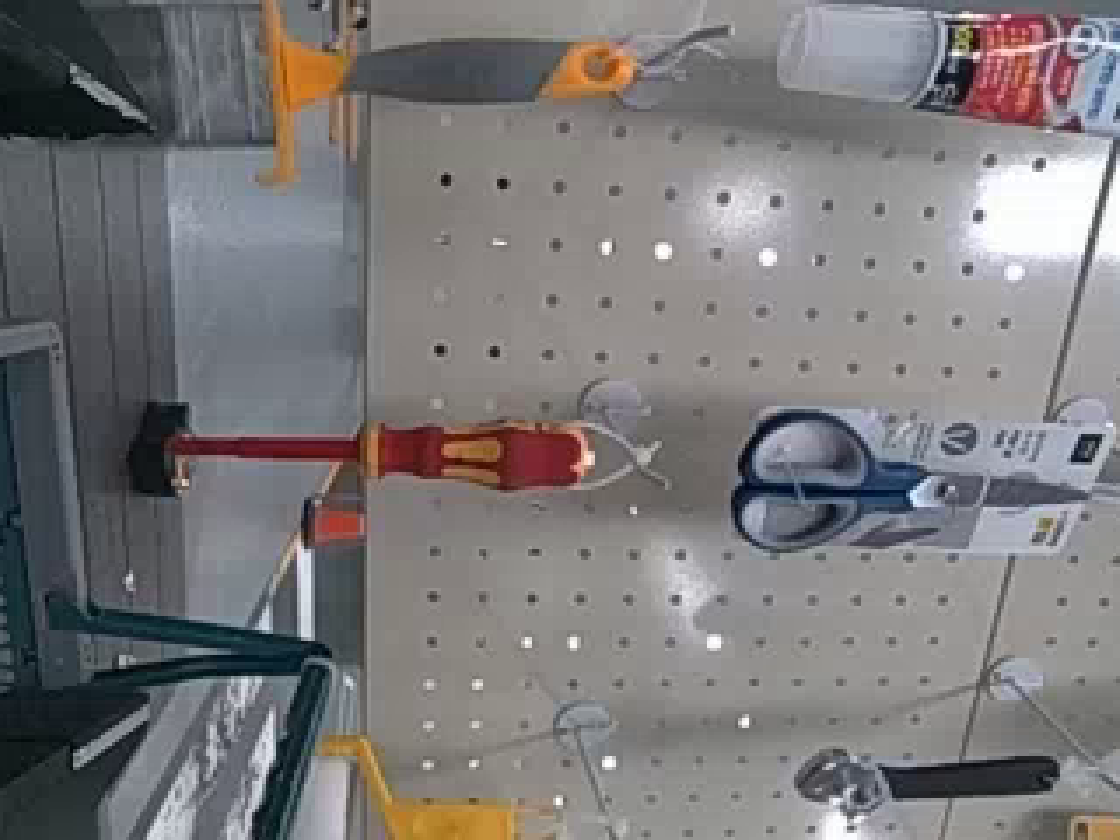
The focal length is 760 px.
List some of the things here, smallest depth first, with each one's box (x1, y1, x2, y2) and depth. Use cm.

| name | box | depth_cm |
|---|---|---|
| yellow plastic tool | [259, 0, 640, 186] | 27.8 |
| orange and gray scraper | [259, 0, 640, 186] | 29.0 |
| red screwdriver | [130, 402, 595, 497] | 33.7 |
| blue handled scissors | [732, 410, 1092, 553] | 34.9 |
| white pegboard | [368, 4, 1106, 840] | 40.4 |
| metal pegboard hook | [574, 378, 672, 490] | 41.9 |
| metal pegboard hook | [553, 700, 620, 840] | 47.4 |

